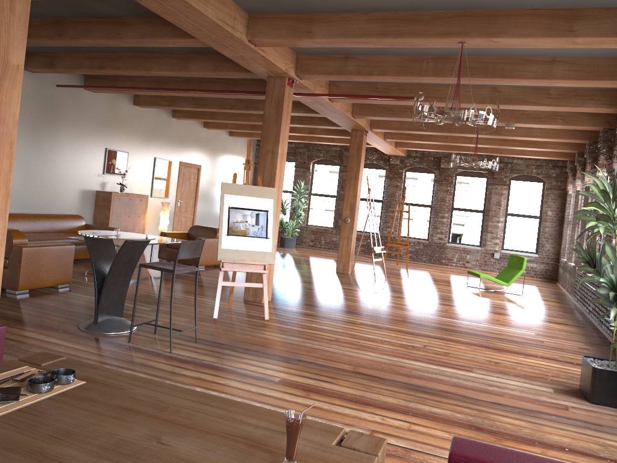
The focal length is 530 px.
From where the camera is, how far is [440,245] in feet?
50.7

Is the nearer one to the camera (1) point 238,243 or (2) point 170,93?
(1) point 238,243

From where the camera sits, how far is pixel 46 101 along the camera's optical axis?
31.0ft

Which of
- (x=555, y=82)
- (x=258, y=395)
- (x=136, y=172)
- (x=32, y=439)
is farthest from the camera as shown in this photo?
(x=136, y=172)

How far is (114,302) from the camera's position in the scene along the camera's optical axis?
5.25 m

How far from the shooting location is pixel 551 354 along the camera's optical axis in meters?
6.10

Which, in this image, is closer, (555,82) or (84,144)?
(555,82)

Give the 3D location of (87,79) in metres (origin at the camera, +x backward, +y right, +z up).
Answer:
(-10.20, -4.23, 2.42)

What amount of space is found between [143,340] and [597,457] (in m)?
3.71

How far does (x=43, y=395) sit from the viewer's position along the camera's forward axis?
213 centimetres

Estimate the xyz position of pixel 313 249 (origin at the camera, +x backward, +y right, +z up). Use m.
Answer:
(-16.62, 0.14, -1.32)

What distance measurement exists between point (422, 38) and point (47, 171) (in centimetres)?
740

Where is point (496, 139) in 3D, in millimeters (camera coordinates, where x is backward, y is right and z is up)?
(-11842, 4164, 1491)

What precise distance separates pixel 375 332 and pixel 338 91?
4.00 metres

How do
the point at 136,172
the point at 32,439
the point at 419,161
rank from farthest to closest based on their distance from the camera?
1. the point at 419,161
2. the point at 136,172
3. the point at 32,439

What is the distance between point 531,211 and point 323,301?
363 inches

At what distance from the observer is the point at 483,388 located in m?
4.60

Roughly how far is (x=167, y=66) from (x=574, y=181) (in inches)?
386

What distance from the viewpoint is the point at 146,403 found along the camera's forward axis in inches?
85.4

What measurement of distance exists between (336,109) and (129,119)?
4.95 meters

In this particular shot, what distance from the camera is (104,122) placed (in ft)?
35.6

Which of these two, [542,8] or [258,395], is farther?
[542,8]

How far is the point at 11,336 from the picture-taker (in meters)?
4.62
